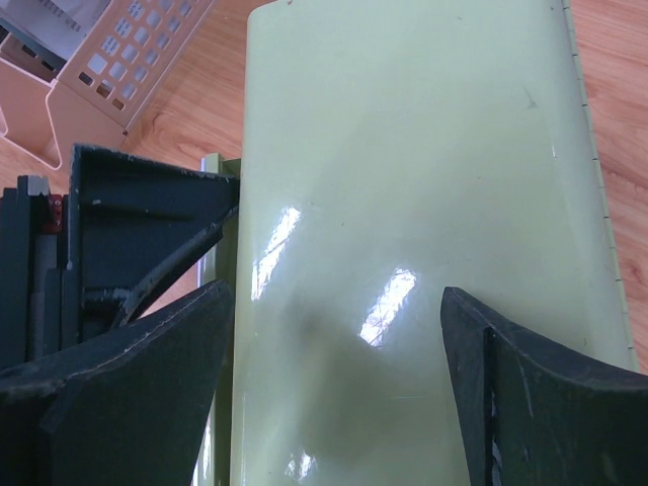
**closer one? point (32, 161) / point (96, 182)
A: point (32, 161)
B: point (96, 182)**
B

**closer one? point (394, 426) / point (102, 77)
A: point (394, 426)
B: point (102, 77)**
A

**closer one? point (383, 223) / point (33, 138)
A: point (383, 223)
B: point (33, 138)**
A

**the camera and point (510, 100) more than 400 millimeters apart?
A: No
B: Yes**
A

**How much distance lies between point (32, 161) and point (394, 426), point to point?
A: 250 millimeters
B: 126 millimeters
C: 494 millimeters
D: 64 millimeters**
C

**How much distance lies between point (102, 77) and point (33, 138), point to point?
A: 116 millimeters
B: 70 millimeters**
A

